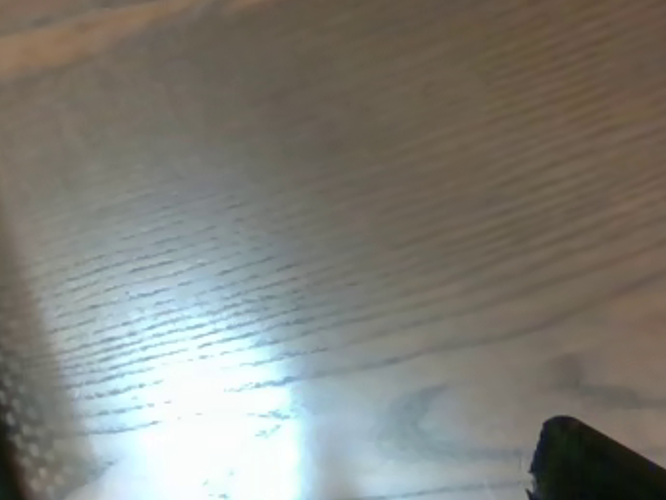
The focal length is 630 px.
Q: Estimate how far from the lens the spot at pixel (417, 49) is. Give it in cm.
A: 25.1 centimetres
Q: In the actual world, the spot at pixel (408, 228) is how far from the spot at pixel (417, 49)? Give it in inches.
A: 2.9 inches
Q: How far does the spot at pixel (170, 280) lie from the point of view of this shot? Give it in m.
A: 0.270 metres
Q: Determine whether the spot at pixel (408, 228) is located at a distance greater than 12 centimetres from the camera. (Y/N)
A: Y
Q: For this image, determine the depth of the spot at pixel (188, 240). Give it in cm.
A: 26.6 centimetres
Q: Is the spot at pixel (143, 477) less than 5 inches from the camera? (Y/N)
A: N
